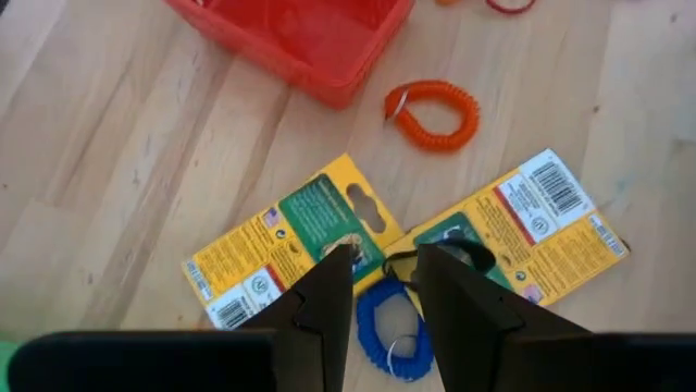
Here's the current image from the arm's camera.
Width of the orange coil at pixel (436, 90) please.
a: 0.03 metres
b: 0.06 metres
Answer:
b
